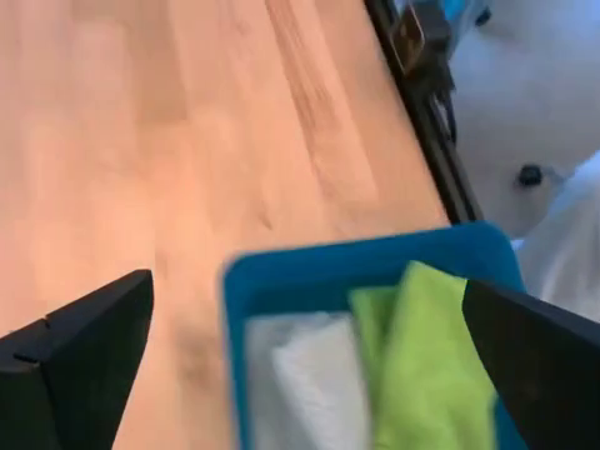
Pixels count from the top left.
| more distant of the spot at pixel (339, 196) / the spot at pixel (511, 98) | the spot at pixel (511, 98) |
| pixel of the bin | (350, 254) |
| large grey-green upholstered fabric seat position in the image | not visible |
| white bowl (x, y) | white bowl not visible |
